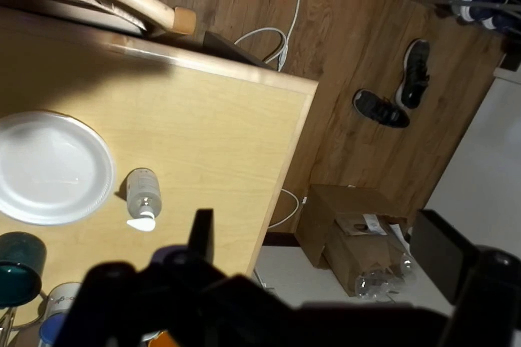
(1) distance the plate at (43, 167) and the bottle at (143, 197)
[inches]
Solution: about 7.4 in
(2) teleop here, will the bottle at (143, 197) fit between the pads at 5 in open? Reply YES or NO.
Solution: YES
